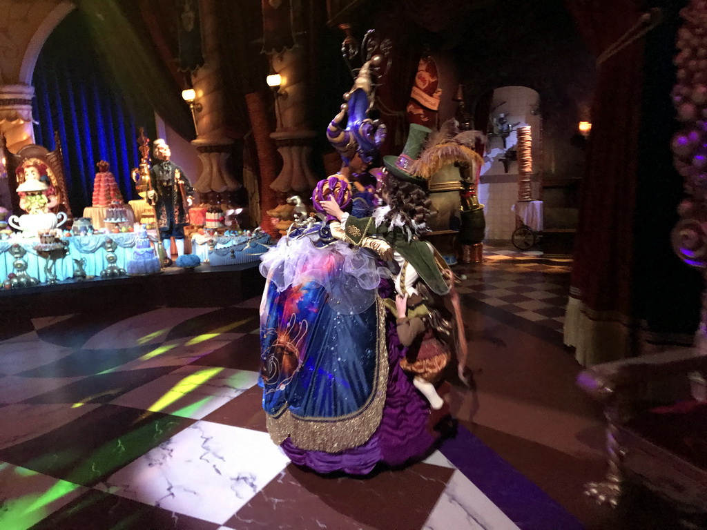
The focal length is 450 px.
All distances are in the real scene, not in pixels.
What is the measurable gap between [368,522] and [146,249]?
4.55 m

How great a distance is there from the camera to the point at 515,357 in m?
3.20

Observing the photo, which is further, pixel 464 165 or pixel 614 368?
pixel 464 165

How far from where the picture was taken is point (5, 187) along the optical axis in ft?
20.9

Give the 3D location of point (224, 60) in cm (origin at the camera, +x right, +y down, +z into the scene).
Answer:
(-194, -308, 682)

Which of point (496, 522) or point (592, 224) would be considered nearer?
point (496, 522)

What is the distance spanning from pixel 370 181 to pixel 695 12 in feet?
4.99

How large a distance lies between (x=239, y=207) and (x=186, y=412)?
5226 mm

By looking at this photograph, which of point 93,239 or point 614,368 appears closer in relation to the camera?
point 614,368

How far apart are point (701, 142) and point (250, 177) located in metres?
7.01

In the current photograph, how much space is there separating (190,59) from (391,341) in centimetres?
638

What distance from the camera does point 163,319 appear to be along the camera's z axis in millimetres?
4602

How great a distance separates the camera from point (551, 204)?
826 centimetres

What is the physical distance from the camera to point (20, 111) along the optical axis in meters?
7.63

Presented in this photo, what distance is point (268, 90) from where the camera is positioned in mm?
6984

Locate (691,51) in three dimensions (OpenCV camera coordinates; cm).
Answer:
(140, -89, 189)

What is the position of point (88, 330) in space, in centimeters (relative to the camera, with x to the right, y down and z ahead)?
(-251, 62, 428)

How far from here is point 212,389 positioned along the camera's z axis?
2867 millimetres

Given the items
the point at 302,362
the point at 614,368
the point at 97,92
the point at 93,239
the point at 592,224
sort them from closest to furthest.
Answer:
the point at 614,368 < the point at 302,362 < the point at 592,224 < the point at 93,239 < the point at 97,92

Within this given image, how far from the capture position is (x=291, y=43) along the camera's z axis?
19.7 ft

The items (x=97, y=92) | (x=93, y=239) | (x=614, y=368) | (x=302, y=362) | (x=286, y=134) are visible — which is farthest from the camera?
(x=97, y=92)

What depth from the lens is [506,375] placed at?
2910mm

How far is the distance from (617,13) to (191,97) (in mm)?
5885
